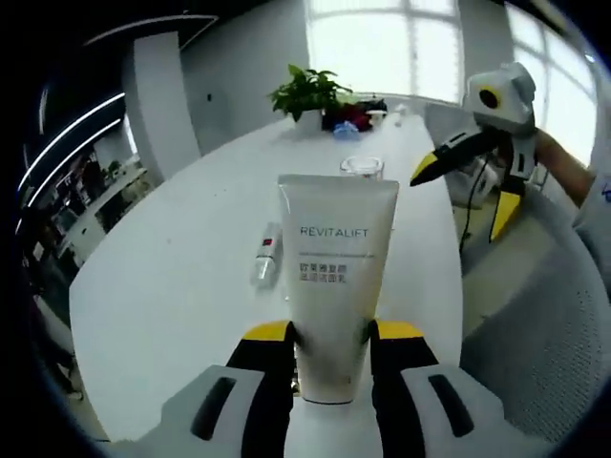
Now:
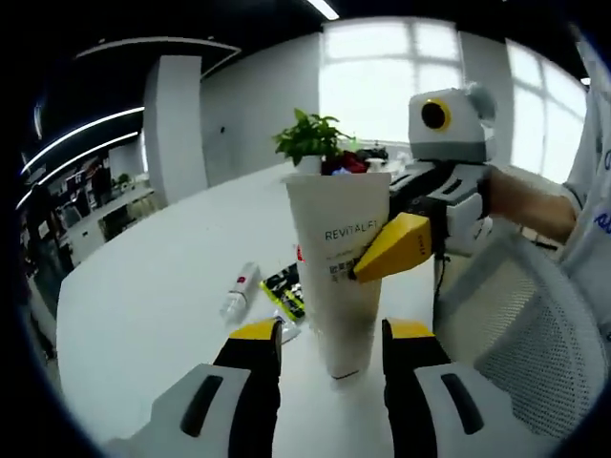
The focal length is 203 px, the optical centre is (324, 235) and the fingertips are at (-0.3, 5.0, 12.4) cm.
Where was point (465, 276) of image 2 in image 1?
[489, 228]
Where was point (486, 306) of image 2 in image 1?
[513, 254]
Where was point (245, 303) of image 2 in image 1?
[275, 267]
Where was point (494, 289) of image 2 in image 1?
[518, 242]
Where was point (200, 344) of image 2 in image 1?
[230, 319]
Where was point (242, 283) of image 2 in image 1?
[269, 246]
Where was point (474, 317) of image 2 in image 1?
[501, 268]
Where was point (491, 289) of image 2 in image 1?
[515, 241]
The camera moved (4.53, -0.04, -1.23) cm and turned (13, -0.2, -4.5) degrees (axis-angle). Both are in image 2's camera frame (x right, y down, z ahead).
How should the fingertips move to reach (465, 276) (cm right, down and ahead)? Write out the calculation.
In image 1: (489, 228)
Lens distortion: too large to triangulate
Depth ≈ 24.2 cm
Right of the camera ≈ 20.8 cm
Down from the camera ≈ 6.1 cm
From the fingertips = (right, down, depth) − fingertips = (20.8, 6.1, 24.2) − (-0.3, 5.0, 12.4) = (21.1, 1.1, 11.8) cm
Between the fingers? no
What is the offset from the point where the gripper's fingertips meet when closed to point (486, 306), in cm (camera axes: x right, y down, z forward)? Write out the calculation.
In image 1: (513, 254)
Lens distortion: too large to triangulate
Depth ≈ 18.4 cm
Right of the camera ≈ 20.6 cm
Down from the camera ≈ 9.1 cm
From the fingertips = (right, down, depth) − fingertips = (20.6, 9.1, 18.4) − (-0.3, 5.0, 12.4) = (20.9, 4.1, 6.0) cm
Between the fingers? no
